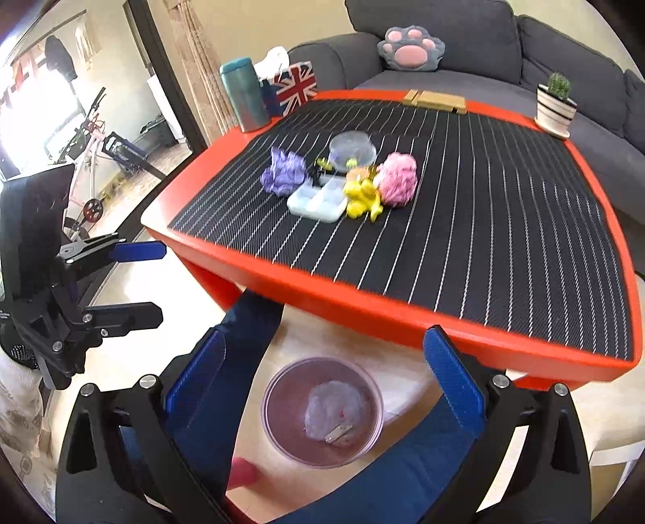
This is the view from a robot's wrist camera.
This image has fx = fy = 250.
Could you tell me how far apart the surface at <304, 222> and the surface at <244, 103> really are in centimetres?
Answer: 34.0
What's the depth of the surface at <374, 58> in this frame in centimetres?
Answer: 74.1
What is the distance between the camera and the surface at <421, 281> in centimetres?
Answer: 17.6
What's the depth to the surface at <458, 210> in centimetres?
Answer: 21.1
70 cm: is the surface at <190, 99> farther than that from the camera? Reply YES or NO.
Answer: YES
